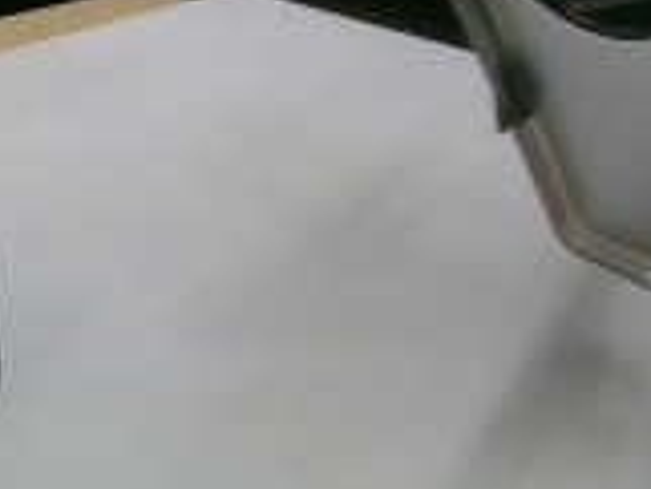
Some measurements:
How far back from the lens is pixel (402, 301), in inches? 12.7 inches
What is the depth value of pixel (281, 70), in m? 0.527 metres
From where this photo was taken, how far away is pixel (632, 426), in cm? 27.8 centimetres
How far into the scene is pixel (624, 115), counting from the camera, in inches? 8.8 inches
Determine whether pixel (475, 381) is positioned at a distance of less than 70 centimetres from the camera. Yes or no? yes
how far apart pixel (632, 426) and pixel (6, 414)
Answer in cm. 18.8 centimetres
